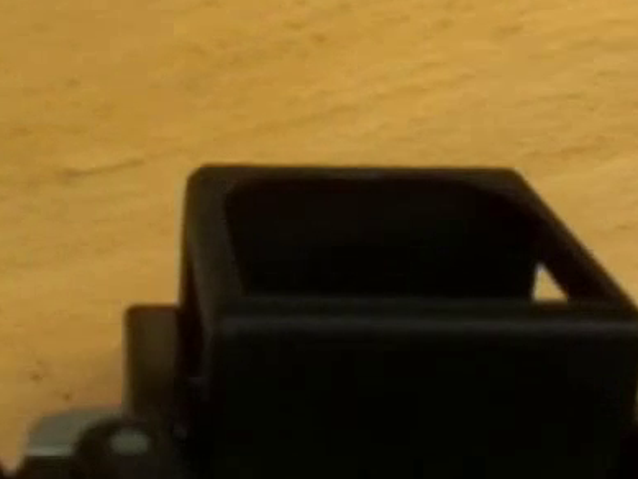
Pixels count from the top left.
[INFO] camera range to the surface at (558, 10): 22.0 centimeters
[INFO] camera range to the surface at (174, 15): 21.7 centimeters
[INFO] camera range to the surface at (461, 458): 12.9 centimeters
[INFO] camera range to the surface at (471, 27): 22.0 centimeters
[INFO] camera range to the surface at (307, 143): 22.6 centimeters
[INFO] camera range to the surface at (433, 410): 12.6 centimeters
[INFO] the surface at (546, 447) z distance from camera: 13.0 centimeters
